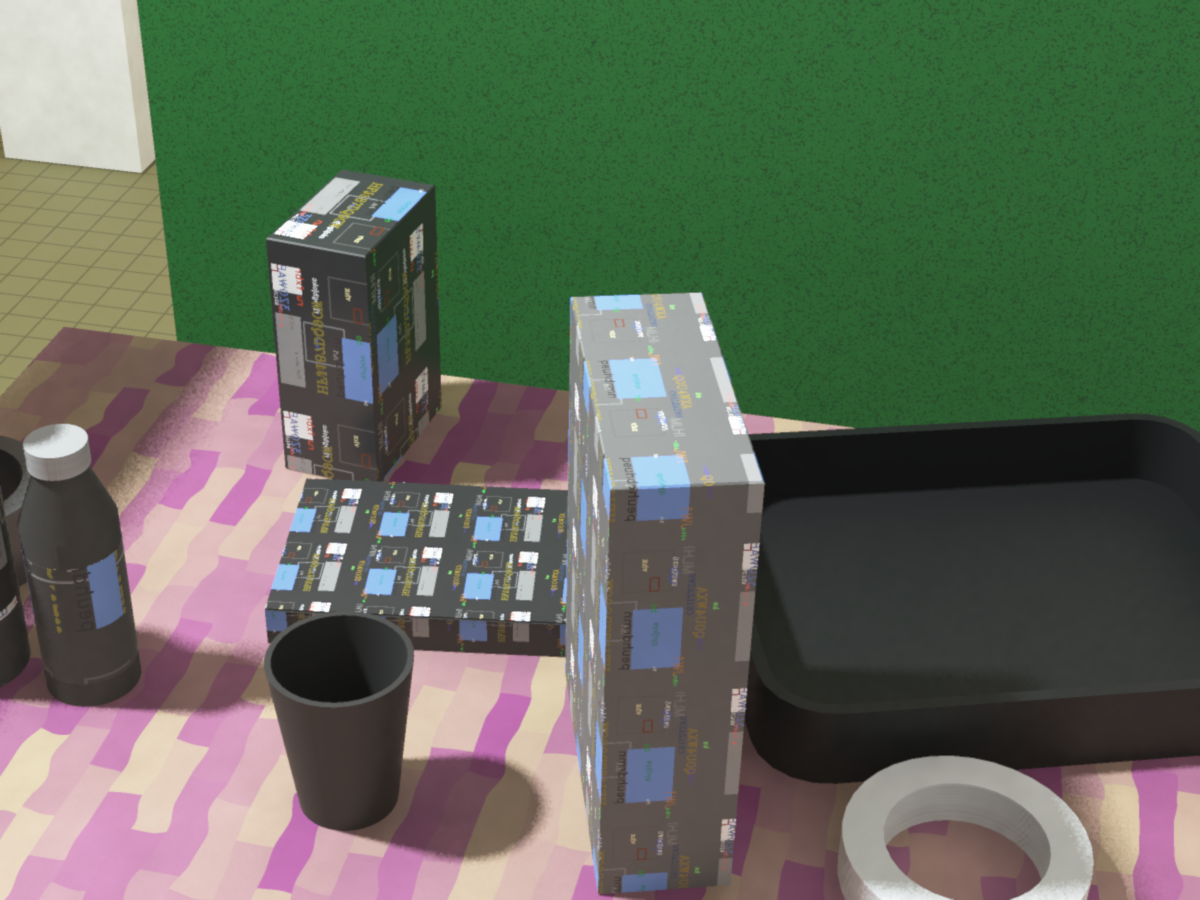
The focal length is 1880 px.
Looking at the bottle at (76, 572) and the box at (356, 325), the one further back is the box.
As far as I can tell, the tray at (977, 595) is 1.049 m from the camera.
The depth of point (189, 890) is 0.857 m.
The z-distance from the camera to point (544, 159) is 1.357 m.
